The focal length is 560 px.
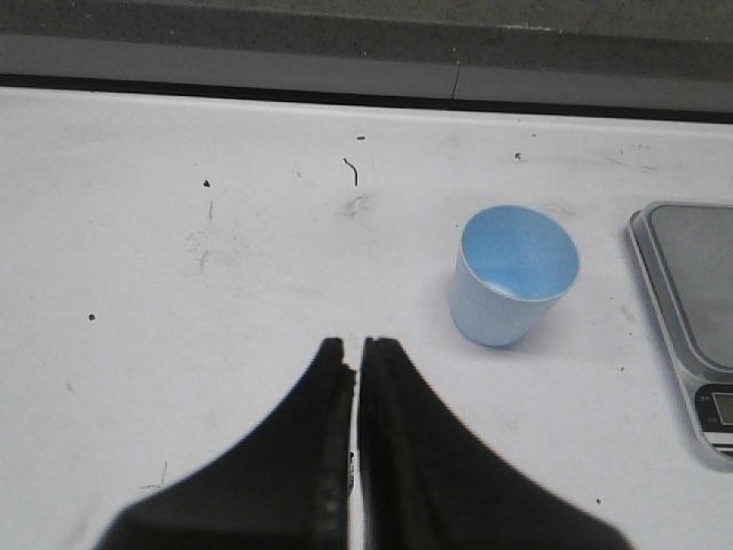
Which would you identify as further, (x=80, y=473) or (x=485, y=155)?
(x=485, y=155)

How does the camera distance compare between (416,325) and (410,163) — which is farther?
(410,163)

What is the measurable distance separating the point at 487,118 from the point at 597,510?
35.7 centimetres

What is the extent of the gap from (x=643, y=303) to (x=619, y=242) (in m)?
0.059

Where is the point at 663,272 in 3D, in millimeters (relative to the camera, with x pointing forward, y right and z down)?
(409, 214, 16)

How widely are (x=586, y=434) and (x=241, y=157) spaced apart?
0.351 m

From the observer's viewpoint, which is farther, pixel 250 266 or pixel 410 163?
pixel 410 163

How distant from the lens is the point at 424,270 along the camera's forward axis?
0.443 meters

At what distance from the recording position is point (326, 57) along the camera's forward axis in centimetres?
51.3

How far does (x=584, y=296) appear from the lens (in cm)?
43.8

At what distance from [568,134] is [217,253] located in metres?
0.350

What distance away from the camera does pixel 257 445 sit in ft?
0.243

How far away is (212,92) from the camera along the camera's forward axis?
550 mm

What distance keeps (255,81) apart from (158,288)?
231 mm

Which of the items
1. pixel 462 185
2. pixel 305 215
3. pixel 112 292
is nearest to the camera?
pixel 112 292

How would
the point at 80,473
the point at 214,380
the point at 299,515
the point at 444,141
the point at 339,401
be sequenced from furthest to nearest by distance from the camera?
1. the point at 444,141
2. the point at 214,380
3. the point at 80,473
4. the point at 339,401
5. the point at 299,515

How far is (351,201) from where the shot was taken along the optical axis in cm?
47.9

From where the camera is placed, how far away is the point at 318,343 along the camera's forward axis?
397 millimetres

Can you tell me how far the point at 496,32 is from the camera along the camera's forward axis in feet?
1.594

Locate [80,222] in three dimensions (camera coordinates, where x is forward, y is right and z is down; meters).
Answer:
(0.445, -0.225, -0.021)

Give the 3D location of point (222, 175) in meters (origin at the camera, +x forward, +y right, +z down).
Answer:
(0.485, -0.125, -0.063)

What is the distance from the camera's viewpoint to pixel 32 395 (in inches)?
14.22

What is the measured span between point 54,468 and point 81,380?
0.055 metres
